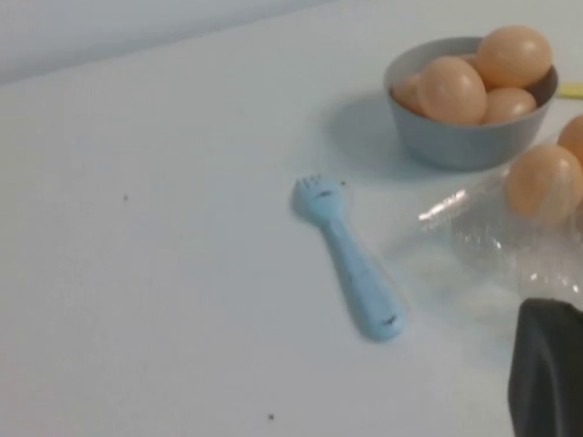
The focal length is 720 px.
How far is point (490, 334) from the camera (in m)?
0.397
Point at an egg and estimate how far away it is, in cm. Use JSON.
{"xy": [544, 182], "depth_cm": 40.9}
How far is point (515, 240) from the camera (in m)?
0.432
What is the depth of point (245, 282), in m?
0.451
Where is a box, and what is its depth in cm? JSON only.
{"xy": [492, 247], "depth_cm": 44.2}
